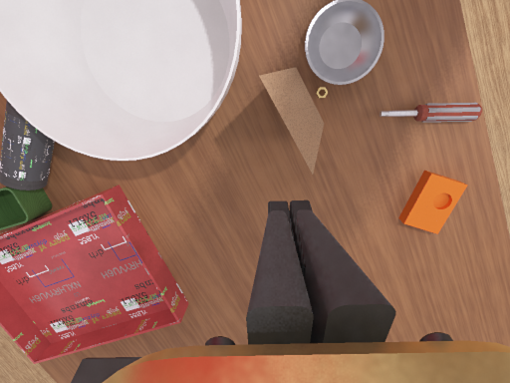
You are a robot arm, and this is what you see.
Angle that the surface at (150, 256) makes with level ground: 90 deg
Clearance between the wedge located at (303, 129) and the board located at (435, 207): 15.7 centimeters
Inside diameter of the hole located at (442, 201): 2.5 centimeters
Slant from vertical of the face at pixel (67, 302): 90 deg
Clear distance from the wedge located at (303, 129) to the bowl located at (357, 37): 1.8 centimeters
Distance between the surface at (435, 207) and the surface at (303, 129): 26.5 centimeters
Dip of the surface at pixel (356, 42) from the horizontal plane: 1 deg
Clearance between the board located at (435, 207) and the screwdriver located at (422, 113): 6.7 centimeters
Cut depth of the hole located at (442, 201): 0.7 centimeters
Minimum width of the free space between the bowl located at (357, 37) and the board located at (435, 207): 16.1 centimeters
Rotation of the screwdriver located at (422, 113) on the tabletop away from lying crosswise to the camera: 1 deg
